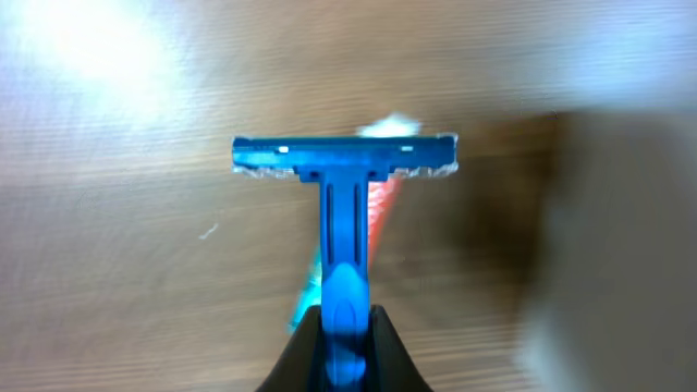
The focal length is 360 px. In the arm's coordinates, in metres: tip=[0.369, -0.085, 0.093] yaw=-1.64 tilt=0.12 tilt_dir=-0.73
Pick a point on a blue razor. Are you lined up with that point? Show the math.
Blue razor: pixel (343, 218)
Where the gripper would land: (346, 322)
Offset right in the image ~ -0.001 m
Offset up in the image ~ 0.034 m
Image right, in the arm's axes = (cos(yaw), sin(yaw)) = (cos(-1.64), sin(-1.64)) = (-0.069, -0.998)
Image up, in the arm's axes = (-sin(yaw), cos(yaw)) = (0.998, -0.069)
Move = offset right * image right + offset up * image up = -0.001 * (-0.069, -0.998) + 0.034 * (0.998, -0.069) = (0.034, -0.001) m
Goal = tip + move = (0.369, -0.085) + (0.034, -0.001) = (0.403, -0.086) m
Distance to move = sqrt(0.034**2 + (-0.001)**2) = 0.034 m
Lined up (within 0.02 m)? 0.034 >= 0.02, so no
